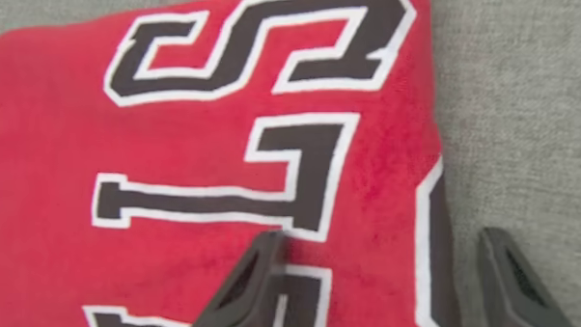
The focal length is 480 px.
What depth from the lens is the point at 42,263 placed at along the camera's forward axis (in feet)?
0.470

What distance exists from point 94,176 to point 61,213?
0.016 metres

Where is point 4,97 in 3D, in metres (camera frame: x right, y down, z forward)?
(-0.090, -0.021, 0.166)

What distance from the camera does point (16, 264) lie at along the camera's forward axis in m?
0.150

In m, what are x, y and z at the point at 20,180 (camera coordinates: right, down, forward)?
(-0.079, 0.005, 0.155)

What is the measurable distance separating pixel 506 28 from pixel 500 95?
0.054 ft

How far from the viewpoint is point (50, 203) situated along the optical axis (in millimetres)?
145

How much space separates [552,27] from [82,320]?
0.137 m

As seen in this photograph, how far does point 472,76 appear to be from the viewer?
10.4cm

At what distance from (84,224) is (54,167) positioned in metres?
0.022

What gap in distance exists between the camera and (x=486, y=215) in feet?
0.319

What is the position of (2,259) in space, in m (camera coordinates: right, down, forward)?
(-0.084, 0.028, 0.154)

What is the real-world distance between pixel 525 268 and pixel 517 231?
0.014 metres

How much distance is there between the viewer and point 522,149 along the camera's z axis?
95mm

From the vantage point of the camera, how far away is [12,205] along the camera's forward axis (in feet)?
0.512

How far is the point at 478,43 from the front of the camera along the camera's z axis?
0.105m

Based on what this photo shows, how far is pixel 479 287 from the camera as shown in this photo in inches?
3.79
